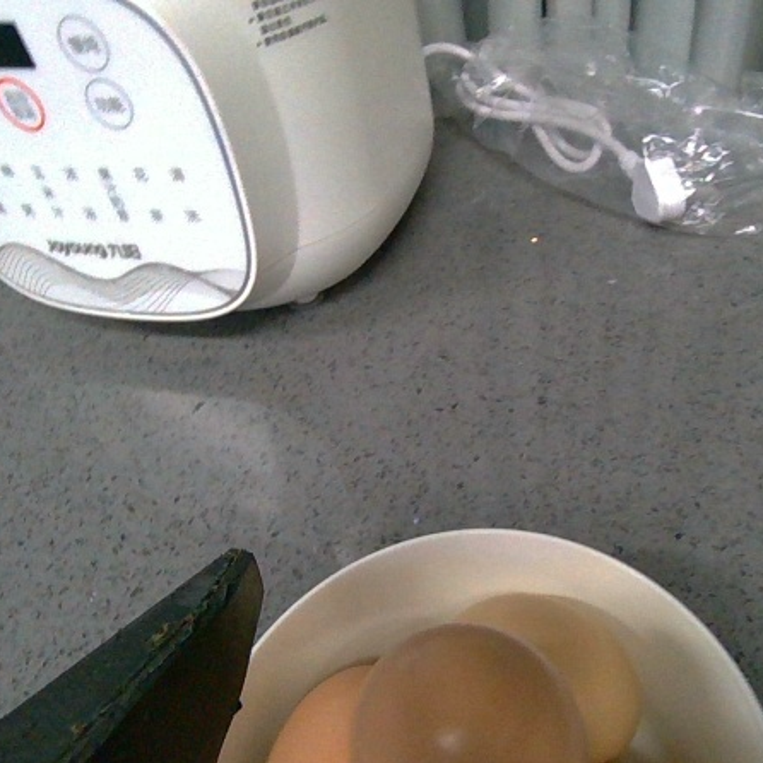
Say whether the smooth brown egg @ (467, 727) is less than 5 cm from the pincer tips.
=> Yes.
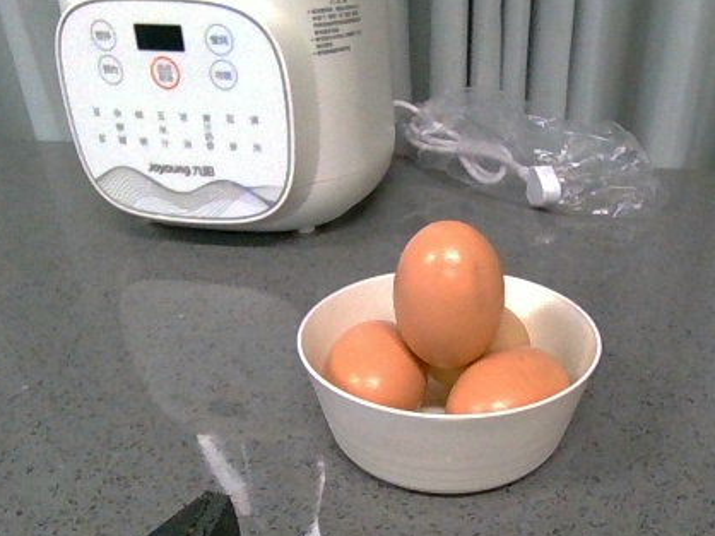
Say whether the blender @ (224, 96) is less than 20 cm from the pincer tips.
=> No.
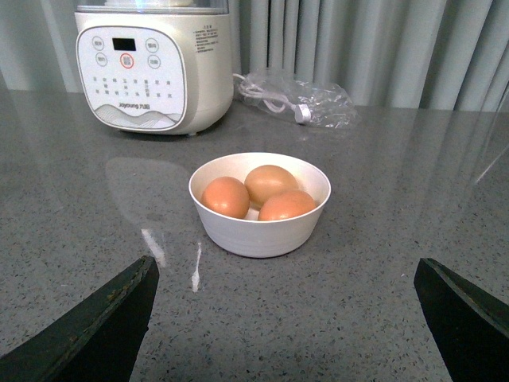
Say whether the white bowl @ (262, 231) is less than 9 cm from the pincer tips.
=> No.
